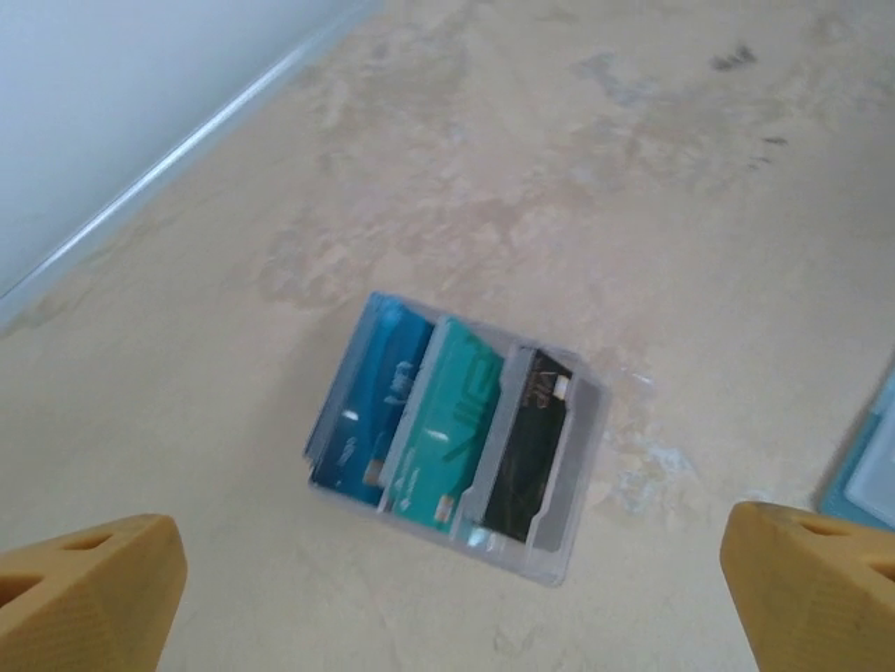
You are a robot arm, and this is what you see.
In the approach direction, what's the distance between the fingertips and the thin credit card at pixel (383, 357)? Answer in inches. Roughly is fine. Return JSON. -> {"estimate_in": 6}
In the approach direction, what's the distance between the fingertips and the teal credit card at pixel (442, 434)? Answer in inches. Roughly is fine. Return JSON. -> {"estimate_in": 5}
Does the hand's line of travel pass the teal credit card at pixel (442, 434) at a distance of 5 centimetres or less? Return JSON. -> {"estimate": false}
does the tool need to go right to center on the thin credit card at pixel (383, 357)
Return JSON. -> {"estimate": false}
